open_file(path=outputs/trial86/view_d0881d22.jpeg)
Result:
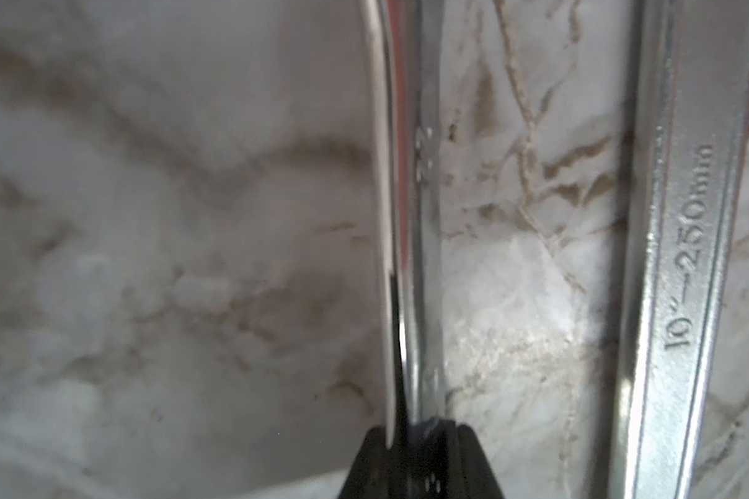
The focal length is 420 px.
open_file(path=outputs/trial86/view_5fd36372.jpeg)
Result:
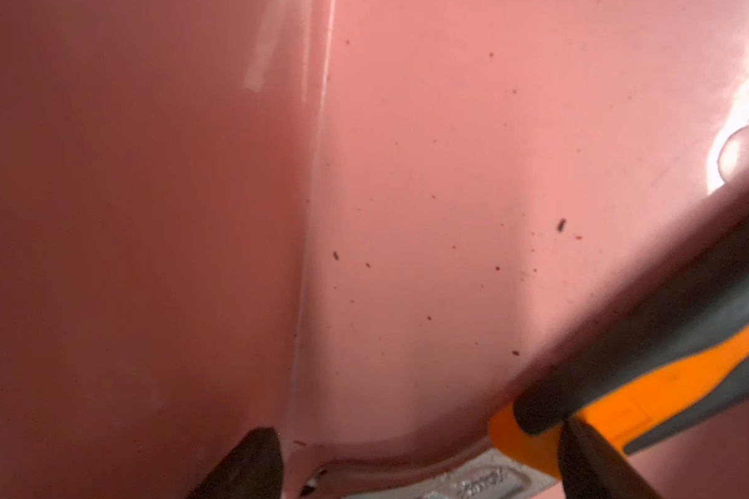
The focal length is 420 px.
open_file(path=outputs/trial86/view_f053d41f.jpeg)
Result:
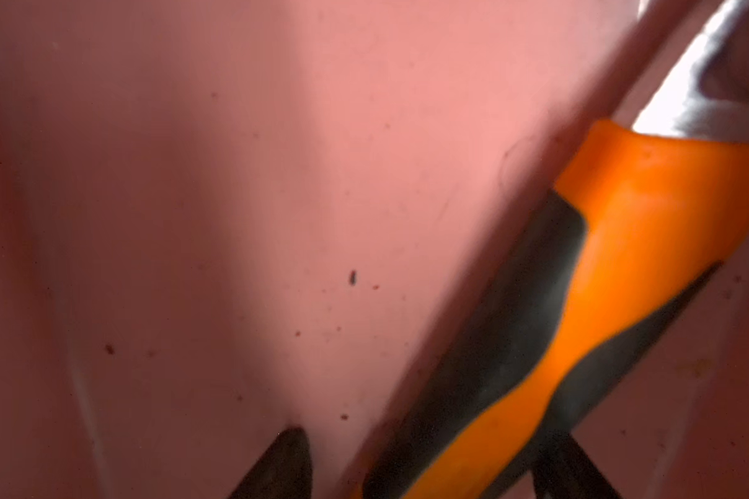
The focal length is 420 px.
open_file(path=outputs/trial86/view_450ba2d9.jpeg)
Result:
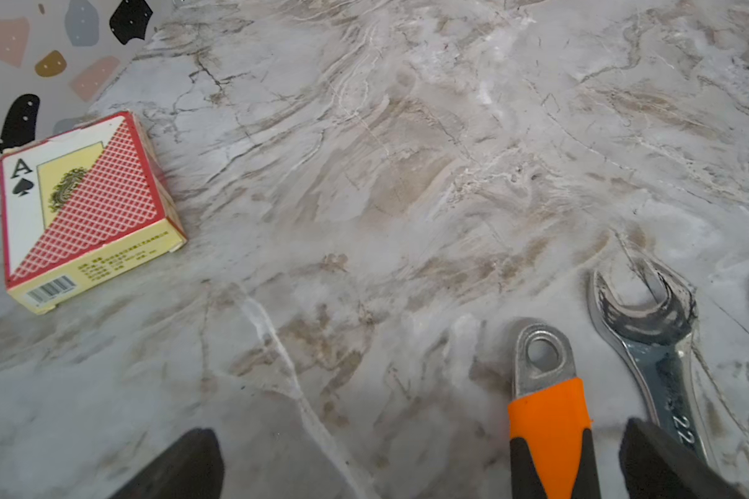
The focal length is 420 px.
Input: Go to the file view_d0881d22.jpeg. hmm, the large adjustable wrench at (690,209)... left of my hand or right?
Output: right
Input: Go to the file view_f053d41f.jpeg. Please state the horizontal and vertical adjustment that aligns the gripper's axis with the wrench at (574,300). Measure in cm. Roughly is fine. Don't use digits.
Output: right by two centimetres / up by five centimetres
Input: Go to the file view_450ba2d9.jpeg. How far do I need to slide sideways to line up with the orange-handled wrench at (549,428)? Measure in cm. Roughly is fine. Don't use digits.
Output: right by four centimetres
